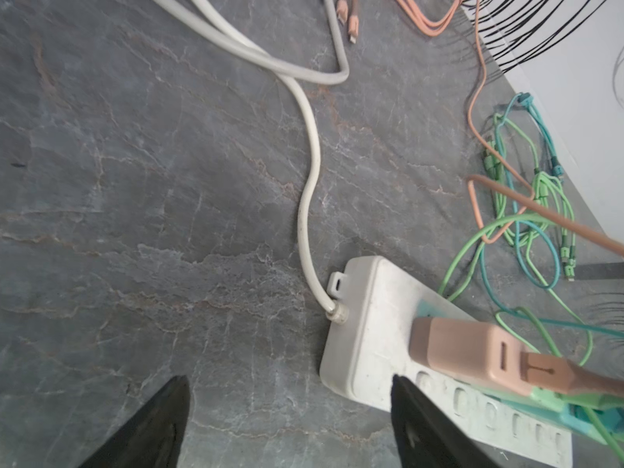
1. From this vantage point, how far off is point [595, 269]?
The camera is 21 in from point [595, 269].
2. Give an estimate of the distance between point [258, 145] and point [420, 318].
Somewhere around 6 in.
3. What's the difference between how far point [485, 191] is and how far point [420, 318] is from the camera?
About 6 in further away.
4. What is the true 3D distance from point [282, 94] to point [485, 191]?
About 11 in, straight-line.
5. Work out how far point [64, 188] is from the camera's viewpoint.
Roughly 4 in from the viewpoint.
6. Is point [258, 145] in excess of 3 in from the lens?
Yep.
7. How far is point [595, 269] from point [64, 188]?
Roughly 30 in in a straight line.
